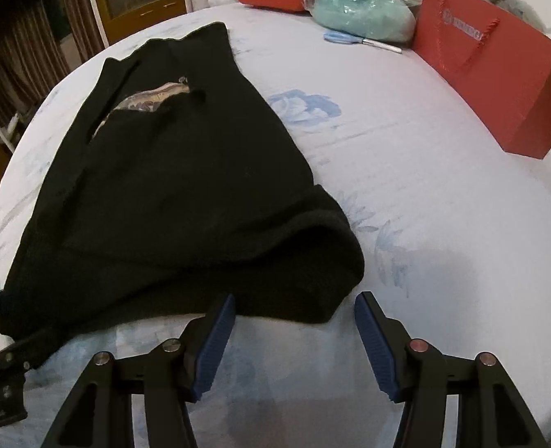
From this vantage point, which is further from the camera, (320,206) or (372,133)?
(372,133)

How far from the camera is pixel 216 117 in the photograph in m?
0.192

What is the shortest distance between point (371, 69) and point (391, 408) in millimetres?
338

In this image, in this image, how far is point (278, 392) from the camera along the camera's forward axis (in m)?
0.100

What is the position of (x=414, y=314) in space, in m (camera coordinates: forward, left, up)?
(0.114, -0.074, -0.048)

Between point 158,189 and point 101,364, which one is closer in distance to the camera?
point 101,364

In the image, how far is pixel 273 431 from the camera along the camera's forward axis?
89 mm

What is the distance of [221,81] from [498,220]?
28.6 centimetres

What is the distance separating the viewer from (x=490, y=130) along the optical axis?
192mm

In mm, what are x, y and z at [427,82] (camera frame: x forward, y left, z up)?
(245, -194, 187)

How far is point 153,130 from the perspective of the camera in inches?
7.51

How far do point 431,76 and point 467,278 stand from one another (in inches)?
11.57

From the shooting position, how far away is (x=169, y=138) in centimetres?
18.5

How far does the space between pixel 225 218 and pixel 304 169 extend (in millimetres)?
60

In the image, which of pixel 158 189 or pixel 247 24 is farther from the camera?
pixel 247 24

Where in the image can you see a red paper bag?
(499, 67)

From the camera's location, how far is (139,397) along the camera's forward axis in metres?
0.098

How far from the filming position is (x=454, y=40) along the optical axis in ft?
0.647
